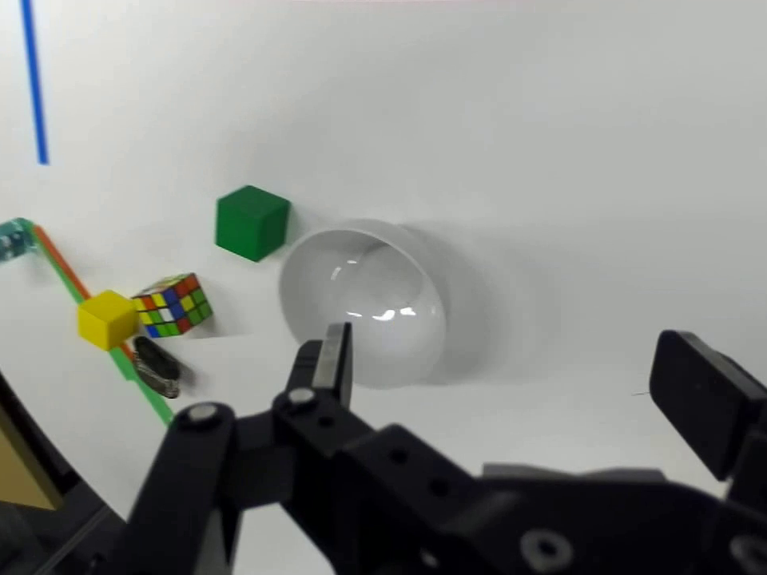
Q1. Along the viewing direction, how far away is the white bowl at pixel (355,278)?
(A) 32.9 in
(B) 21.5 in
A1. B

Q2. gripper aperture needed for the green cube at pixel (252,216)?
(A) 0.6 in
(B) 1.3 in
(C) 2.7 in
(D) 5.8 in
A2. C

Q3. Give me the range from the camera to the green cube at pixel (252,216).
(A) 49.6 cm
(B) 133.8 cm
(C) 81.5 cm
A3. A

